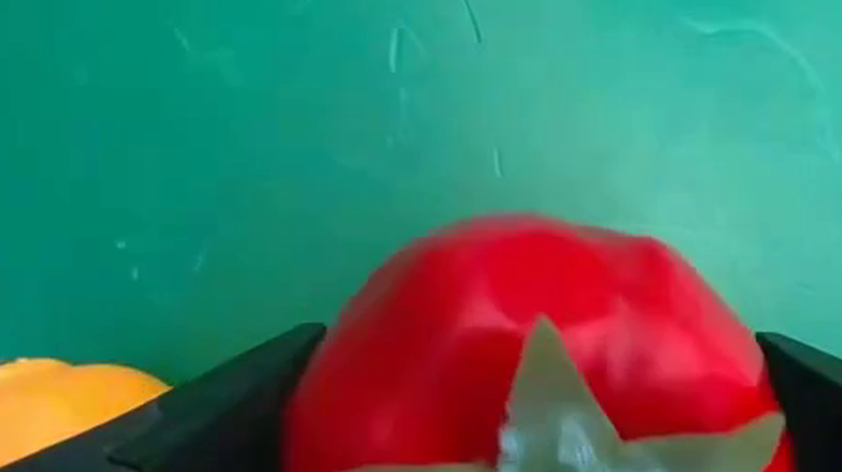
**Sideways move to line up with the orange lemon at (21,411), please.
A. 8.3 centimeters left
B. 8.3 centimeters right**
A

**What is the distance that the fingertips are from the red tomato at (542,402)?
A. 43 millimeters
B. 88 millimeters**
A

